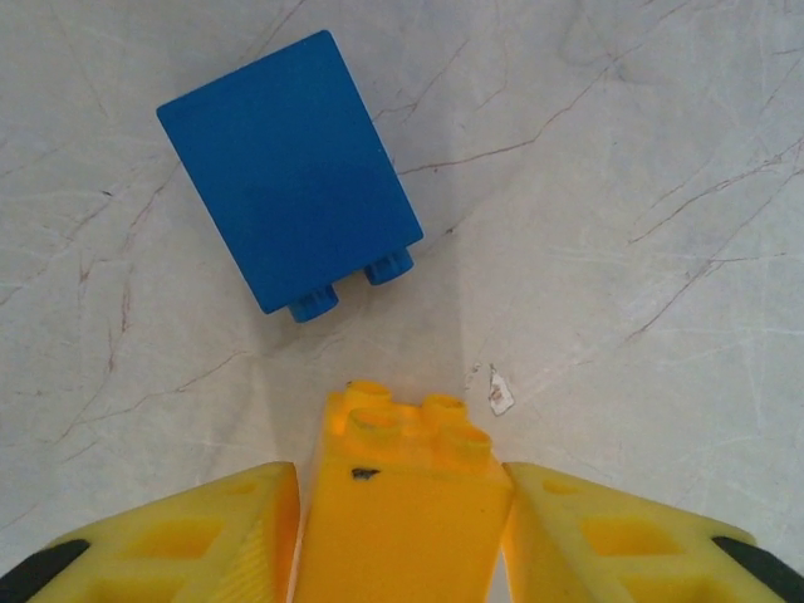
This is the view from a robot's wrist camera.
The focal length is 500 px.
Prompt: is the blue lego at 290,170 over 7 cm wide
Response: no

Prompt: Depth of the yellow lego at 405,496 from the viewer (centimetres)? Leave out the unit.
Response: 8

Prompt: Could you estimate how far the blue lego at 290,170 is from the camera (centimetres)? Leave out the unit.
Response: 8

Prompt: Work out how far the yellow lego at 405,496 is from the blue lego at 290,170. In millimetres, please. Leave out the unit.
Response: 56

